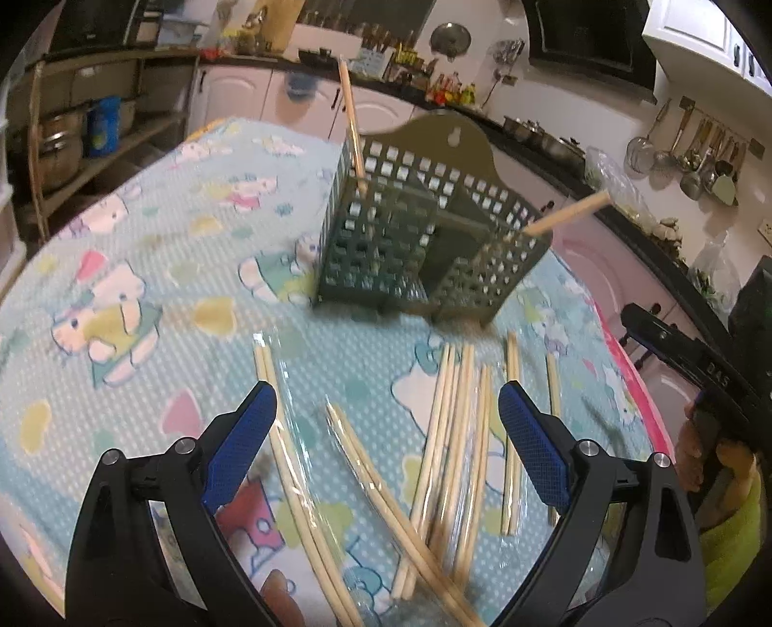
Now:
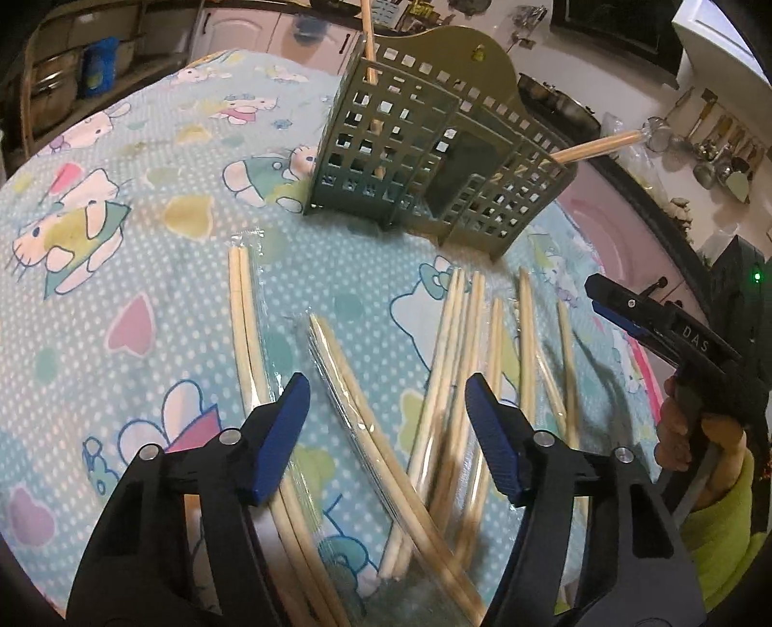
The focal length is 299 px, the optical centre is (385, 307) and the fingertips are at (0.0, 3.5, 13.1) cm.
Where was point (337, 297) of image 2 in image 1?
[346, 383]
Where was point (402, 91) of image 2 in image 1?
[387, 200]
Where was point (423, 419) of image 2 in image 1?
[422, 476]
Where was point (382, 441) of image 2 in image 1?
[389, 495]
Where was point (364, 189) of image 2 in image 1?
[362, 282]
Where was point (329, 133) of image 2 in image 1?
[329, 239]
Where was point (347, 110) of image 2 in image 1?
[342, 220]
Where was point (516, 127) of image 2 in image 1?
[496, 201]
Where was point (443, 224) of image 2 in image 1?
[434, 304]
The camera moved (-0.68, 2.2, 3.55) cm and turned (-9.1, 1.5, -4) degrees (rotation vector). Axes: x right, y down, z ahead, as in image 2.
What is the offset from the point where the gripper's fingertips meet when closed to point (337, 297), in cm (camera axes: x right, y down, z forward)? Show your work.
In image 1: (346, 383)
Lens distortion: too large to triangulate
Estimated depth ≈ 15.4 cm
Right of the camera = (x − centre x) × depth ÷ focal length = (337 − 385) × 15.4 ÷ 299 = -2.5 cm
Down from the camera = (y − centre y) × depth ÷ focal length = (297 − 307) × 15.4 ÷ 299 = -0.5 cm
From the fingertips = (right, down, depth) − fingertips = (-2.5, -0.5, 15.4) − (0.0, 3.5, 13.1) = (-2.5, -4.0, 2.3) cm
Between the fingers? no
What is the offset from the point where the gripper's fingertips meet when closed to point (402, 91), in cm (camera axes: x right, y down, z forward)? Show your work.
In image 1: (387, 200)
Lens distortion: too large to triangulate
Estimated depth ≈ 13.0 cm
Right of the camera ≈ 0.9 cm
Down from the camera ≈ -11.7 cm
From the fingertips = (right, down, depth) − fingertips = (0.9, -11.7, 13.0) − (0.0, 3.5, 13.1) = (0.9, -15.2, -0.1) cm
Between the fingers? no
